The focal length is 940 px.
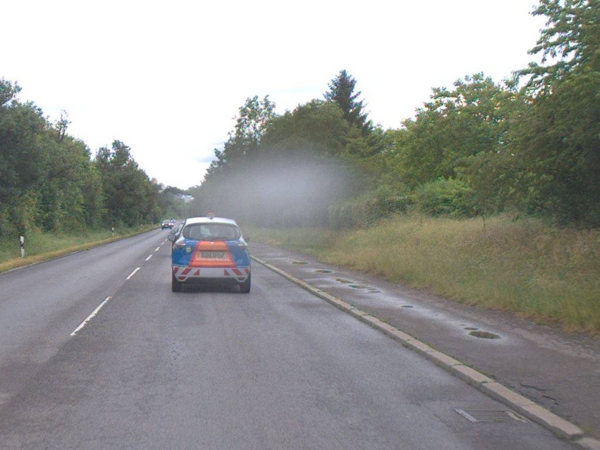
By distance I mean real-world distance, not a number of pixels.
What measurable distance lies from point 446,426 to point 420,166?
46.7 meters

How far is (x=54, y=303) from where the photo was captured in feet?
58.1

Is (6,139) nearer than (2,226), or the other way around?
(6,139)

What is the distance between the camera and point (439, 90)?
54.0 meters

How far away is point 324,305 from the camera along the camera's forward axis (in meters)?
17.3

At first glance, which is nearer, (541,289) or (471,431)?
(471,431)

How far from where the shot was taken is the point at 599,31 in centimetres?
2063

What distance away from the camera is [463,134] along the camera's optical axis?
2123 inches

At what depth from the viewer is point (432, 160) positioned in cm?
5517

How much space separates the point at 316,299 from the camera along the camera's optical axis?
18.9 meters

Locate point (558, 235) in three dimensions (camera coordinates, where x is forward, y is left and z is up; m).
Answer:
(23.21, -6.13, -0.24)

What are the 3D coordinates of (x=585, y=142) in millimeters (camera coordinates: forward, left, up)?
(20893, -6066, 1690)

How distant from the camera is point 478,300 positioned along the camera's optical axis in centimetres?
1580

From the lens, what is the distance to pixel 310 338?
12.6 metres

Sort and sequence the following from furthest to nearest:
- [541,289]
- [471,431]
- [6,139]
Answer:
[6,139]
[541,289]
[471,431]

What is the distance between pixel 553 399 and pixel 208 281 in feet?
38.2

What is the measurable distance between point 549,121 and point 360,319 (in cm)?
1109

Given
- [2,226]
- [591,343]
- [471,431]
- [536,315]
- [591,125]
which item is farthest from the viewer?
[2,226]

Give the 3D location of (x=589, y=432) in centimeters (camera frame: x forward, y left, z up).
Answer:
(706, -207, -143)

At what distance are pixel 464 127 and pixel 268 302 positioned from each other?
3439cm

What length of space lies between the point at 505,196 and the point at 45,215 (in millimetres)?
43692

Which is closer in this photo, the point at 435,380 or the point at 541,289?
the point at 435,380

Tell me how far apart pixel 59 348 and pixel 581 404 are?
6.04 m
